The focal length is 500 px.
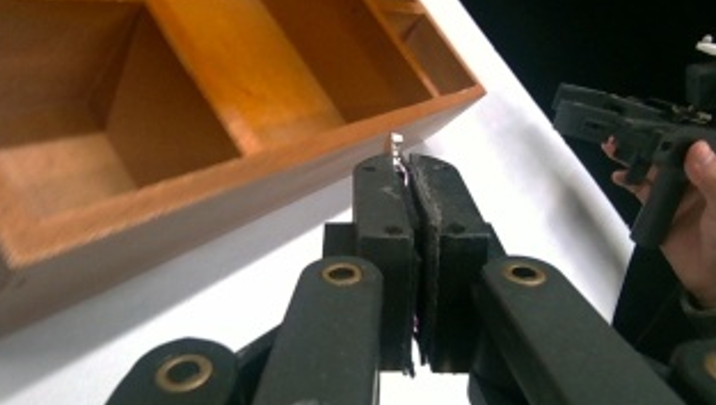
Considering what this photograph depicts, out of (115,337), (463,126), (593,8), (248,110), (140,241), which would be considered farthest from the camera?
(593,8)

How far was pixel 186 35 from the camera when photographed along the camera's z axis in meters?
0.140

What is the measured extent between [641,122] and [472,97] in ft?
0.534

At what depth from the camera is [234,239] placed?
7.09 inches

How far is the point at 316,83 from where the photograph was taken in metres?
0.264

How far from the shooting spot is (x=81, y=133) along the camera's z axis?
157mm

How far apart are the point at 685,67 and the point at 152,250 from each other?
1172mm

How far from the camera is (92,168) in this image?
15.4cm

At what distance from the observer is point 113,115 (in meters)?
0.157

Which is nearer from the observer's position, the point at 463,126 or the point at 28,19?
the point at 28,19

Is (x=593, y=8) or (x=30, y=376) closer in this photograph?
(x=30, y=376)

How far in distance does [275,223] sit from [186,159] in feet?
0.196

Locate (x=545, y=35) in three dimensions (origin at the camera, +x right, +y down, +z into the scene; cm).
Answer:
(42.4, -37.8, 111.7)

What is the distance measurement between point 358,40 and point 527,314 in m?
0.207

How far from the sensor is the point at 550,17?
43.35 inches

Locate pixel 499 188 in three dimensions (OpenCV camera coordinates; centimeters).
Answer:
(10.1, -1.0, 35.6)

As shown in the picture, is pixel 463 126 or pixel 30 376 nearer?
pixel 30 376

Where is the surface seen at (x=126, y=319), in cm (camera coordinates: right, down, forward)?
(-6.6, 3.3, 14.1)

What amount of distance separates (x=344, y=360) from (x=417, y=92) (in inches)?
7.78

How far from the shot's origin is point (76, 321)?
0.132 m

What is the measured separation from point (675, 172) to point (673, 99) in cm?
80.9

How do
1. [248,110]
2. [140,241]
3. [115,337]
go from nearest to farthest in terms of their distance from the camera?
[140,241] → [115,337] → [248,110]

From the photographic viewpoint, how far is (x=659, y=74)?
3.381ft
